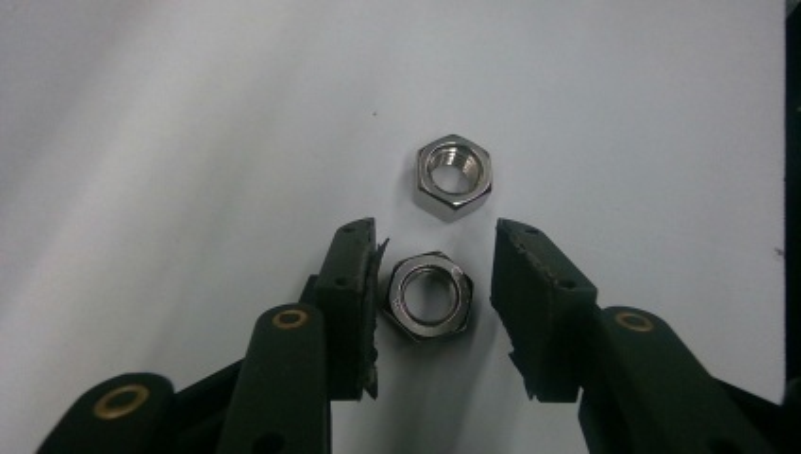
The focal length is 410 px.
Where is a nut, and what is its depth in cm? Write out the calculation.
Pixel: (452, 152)
Edge pixels: (454, 135), (454, 218)
Size in pixels = 218 − 135 = 83 px
Actual size ≈ 2.4 cm
Depth = focal length × actual size / size in pixels = 410 × 2.4 / 83 = 11.9 cm
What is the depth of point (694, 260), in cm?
12.4
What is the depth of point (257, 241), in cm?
11.8
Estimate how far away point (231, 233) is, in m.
0.118
